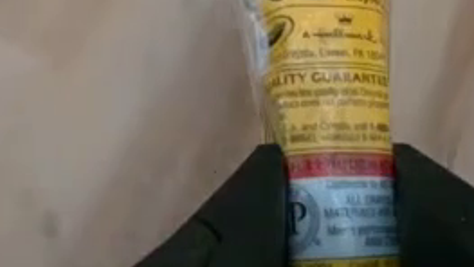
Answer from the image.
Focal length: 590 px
distance camera the spot at x=106, y=4 Answer: It's about 14.7 cm away.
Guess how far the yellow-and-white packet at pixel x=317, y=11 is from the lens. Answer: 9.5 cm.
Distance, the yellow-and-white packet at pixel x=317, y=11 to the spot at x=47, y=103? Answer: It's about 7.3 cm.
Of the spot at x=47, y=103 and the spot at x=357, y=157, is the latter farther from the camera? Answer: No.
What's the camera depth reading for the spot at x=130, y=60? Answer: About 14.2 cm from the camera.
If I drew a straight line from the spot at x=130, y=60 to the spot at x=2, y=94, how long would it be? Answer: ~3.0 cm
